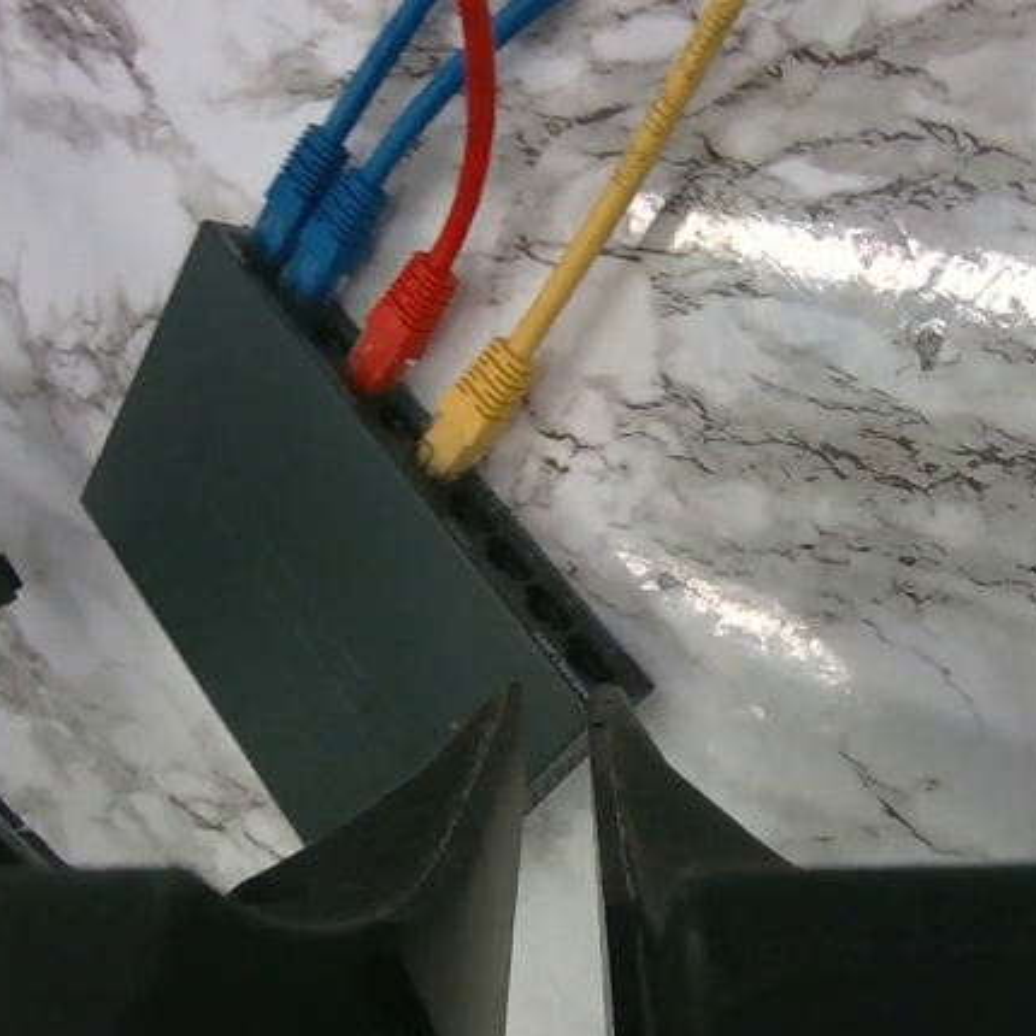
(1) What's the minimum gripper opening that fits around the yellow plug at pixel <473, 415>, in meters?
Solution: I'd estimate 0.015 meters.
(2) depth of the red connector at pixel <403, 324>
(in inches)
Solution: The red connector at pixel <403, 324> sits about 8.3 inches away.
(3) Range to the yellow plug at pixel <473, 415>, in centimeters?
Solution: Depth: 20.4 centimeters.
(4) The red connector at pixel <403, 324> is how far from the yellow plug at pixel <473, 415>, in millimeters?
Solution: Around 28 millimeters.
